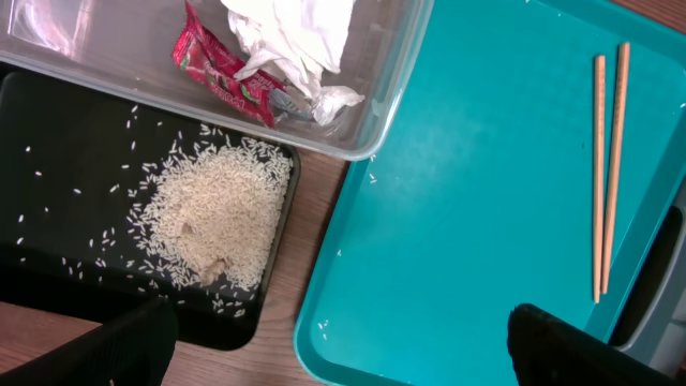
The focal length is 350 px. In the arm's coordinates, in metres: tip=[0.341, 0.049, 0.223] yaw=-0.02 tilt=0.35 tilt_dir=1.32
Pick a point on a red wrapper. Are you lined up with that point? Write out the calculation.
Red wrapper: pixel (204, 58)
Spot straight below the gripper: (323, 202)
Gap right in the picture ≈ -0.089 m
Gap up in the picture ≈ 0.112 m
Picture right, in the arm's axes = (cos(yaw), sin(yaw)) = (cos(-0.02), sin(-0.02)) = (1.000, -0.020)
Picture up, in the arm's axes = (-sin(yaw), cos(yaw)) = (0.020, 1.000)
Move = gap right · picture right + gap up · picture up = -0.089 · (1.000, -0.020) + 0.112 · (0.020, 1.000) = (-0.087, 0.114) m
Target = tip + move = (0.341, 0.049) + (-0.087, 0.114) = (0.254, 0.163) m
Distance to move = √((-0.087)² + 0.114²) = 0.143 m
Lined up (within 0.02 m)? 0.143 ≥ 0.02, so no
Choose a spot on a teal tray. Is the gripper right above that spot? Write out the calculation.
Teal tray: pixel (458, 237)
Spot straight below the gripper: (323, 202)
Gap right in the picture ≈ 0.130 m
Gap up in the picture ≈ -0.033 m
Picture right, in the arm's axes = (cos(yaw), sin(yaw)) = (cos(-0.02), sin(-0.02)) = (1.000, -0.020)
Picture up, in the arm's axes = (-sin(yaw), cos(yaw)) = (0.020, 1.000)
Move = gap right · picture right + gap up · picture up = 0.130 · (1.000, -0.020) + (-0.033) · (0.020, 1.000) = (0.129, -0.036) m
Target = tip + move = (0.341, 0.049) + (0.129, -0.036) = (0.470, 0.013) m
Distance to move = √(0.129² + (-0.036)²) = 0.134 m
Lined up (within 0.02 m)? 0.134 ≥ 0.02, so no
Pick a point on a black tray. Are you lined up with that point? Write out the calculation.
Black tray: pixel (65, 119)
Spot straight below the gripper: (323, 202)
Gap right in the picture ≈ -0.220 m
Gap up in the picture ≈ 0.072 m
Picture right, in the arm's axes = (cos(yaw), sin(yaw)) = (cos(-0.02), sin(-0.02)) = (1.000, -0.020)
Picture up, in the arm's axes = (-sin(yaw), cos(yaw)) = (0.020, 1.000)
Move = gap right · picture right + gap up · picture up = -0.220 · (1.000, -0.020) + 0.072 · (0.020, 1.000) = (-0.219, 0.076) m
Target = tip + move = (0.341, 0.049) + (-0.219, 0.076) = (0.122, 0.125) m
Distance to move = √((-0.219)² + 0.076²) = 0.232 m
Lined up (within 0.02 m)? 0.232 ≥ 0.02, so no
